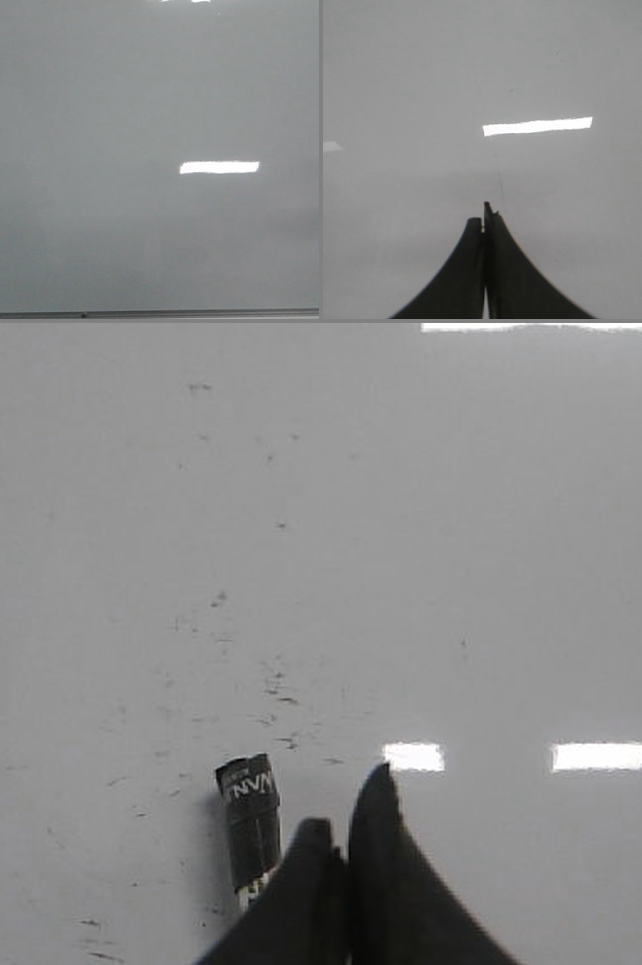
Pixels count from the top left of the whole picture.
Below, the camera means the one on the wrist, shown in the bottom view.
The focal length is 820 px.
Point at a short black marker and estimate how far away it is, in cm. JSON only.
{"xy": [250, 809], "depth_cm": 30.0}
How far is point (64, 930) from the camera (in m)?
0.32
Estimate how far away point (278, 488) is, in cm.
35.2
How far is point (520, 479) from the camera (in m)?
0.36
